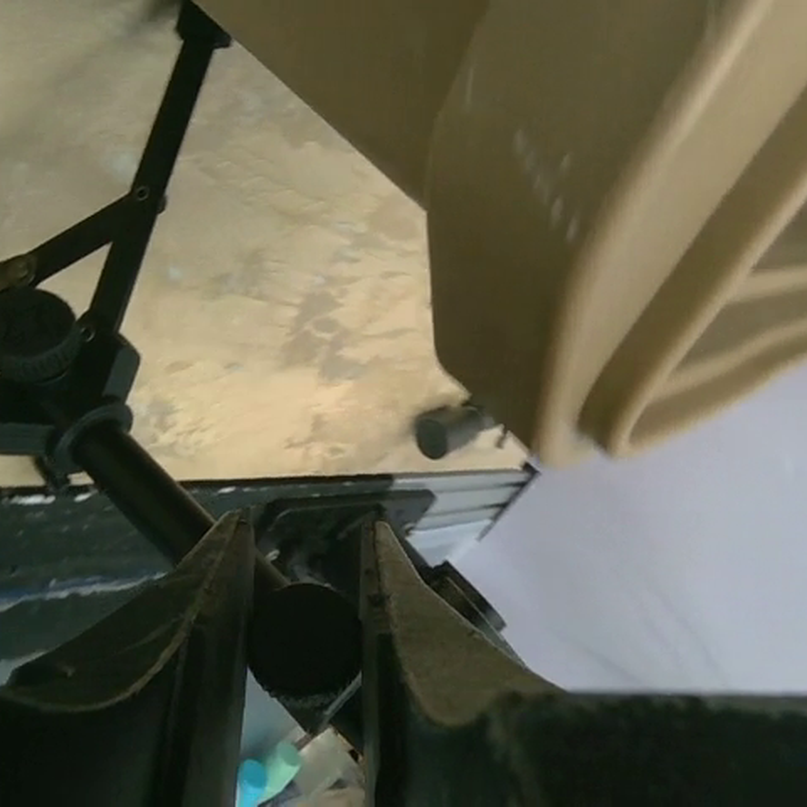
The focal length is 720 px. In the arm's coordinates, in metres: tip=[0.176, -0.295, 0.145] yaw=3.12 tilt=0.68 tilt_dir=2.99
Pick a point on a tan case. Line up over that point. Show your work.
Tan case: pixel (712, 175)
Spot straight below the gripper: (32, 199)
Gap right in the picture ≈ 0.015 m
Gap up in the picture ≈ 0.099 m
Picture right, in the arm's axes = (cos(yaw), sin(yaw)) = (cos(3.12), sin(3.12)) = (-1.000, 0.022)
Picture up, in the arm's axes = (-sin(yaw), cos(yaw)) = (-0.022, -1.000)
Move = gap right × picture right + gap up × picture up = 0.015 × (-1.000, 0.022) + 0.099 × (-0.022, -1.000) = (-0.017, -0.099) m
Goal = tip + move = (0.176, -0.295) + (-0.017, -0.099) = (0.159, -0.394) m
Length of the move = √((-0.017)² + (-0.099)²) = 0.100 m
Lined up before the move (within 0.02 m)? 0.100 ≥ 0.02, so no
